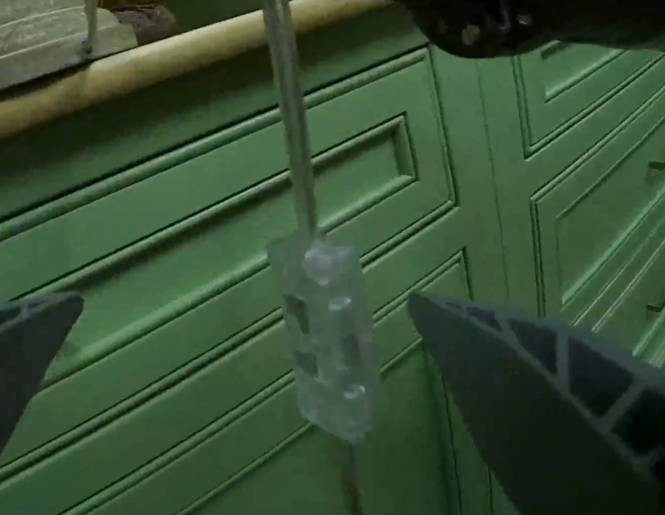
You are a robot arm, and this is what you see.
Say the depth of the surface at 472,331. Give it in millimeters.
97mm
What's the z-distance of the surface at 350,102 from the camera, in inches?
12.9in
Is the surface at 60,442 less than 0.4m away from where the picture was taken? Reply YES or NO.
YES
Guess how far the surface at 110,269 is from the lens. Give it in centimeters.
26.0cm
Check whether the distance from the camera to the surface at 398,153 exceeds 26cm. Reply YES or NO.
YES
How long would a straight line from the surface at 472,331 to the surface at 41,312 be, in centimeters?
8.1cm
